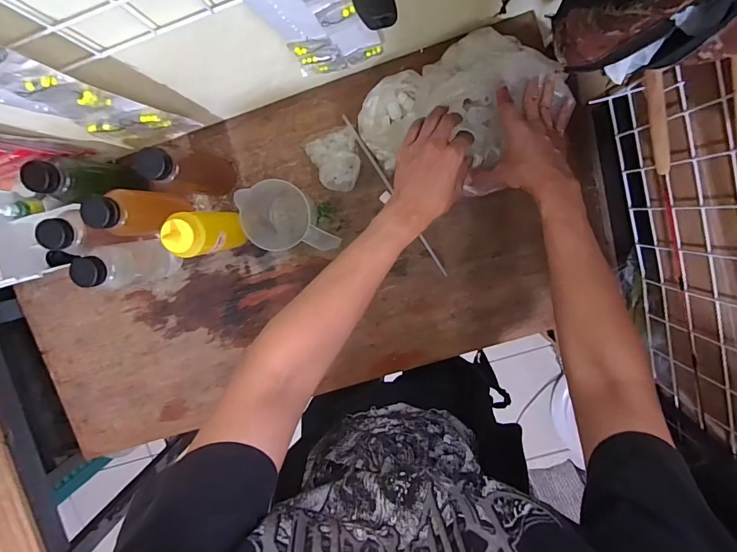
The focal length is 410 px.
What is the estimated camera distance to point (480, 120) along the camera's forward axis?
23.26 inches

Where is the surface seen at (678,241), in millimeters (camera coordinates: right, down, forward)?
(424, -47, 544)

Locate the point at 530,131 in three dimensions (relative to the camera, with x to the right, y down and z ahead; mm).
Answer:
(204, -182, 501)

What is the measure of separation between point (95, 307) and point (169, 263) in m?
0.174

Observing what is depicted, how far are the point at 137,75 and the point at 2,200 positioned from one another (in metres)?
0.367

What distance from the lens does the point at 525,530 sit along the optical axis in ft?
0.973

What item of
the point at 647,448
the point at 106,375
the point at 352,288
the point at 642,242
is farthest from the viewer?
the point at 106,375

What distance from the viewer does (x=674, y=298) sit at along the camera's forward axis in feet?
1.909

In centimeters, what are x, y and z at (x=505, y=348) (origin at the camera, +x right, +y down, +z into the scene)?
(47.8, 25.3, 141.4)

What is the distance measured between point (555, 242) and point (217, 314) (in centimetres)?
55.8

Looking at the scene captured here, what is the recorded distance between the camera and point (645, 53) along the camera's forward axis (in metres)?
0.327

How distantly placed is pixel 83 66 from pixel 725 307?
29.88 inches

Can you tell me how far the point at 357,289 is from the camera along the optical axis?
0.435 m

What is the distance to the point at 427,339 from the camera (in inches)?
27.62

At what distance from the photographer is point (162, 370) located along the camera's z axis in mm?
763

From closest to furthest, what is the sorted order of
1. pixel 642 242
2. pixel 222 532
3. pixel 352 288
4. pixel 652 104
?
pixel 222 532
pixel 352 288
pixel 652 104
pixel 642 242

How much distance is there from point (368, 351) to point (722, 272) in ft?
1.651

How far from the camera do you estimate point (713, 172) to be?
461 mm

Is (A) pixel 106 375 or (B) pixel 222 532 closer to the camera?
(B) pixel 222 532

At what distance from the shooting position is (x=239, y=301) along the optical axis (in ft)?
2.377

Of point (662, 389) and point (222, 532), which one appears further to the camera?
point (662, 389)

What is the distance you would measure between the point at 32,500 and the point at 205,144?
0.697 metres
